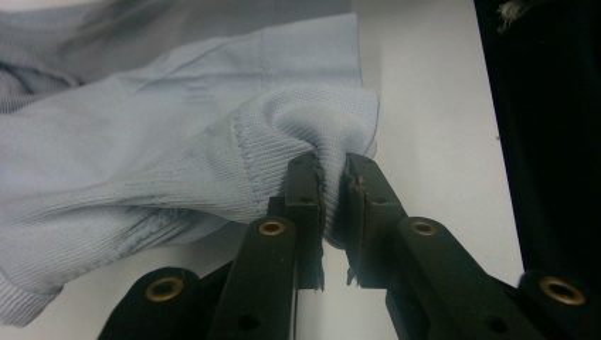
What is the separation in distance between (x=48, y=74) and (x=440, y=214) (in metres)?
0.293

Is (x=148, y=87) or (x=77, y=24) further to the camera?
(x=77, y=24)

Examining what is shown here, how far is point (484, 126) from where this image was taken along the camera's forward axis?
0.198 m

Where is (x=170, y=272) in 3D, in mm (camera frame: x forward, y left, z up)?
(62, 26, -21)

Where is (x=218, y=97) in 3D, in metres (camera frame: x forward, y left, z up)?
(0.204, 0.054, 0.049)

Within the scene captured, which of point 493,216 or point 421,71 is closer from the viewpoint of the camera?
point 493,216

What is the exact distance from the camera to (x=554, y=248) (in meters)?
0.182

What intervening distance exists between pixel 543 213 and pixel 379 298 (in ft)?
0.378

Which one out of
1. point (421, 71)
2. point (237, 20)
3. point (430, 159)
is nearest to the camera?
point (430, 159)

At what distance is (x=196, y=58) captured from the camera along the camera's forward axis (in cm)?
21.0

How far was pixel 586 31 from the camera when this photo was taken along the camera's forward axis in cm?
21.5

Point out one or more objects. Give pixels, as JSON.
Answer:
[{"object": "garment", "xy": [176, 162]}]

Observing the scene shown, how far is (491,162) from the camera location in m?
0.189

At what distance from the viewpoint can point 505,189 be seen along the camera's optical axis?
0.601ft

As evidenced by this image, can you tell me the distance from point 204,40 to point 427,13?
0.564ft

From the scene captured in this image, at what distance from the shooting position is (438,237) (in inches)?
2.70

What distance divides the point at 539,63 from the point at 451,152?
0.355 feet

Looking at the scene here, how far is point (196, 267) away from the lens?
0.612 feet
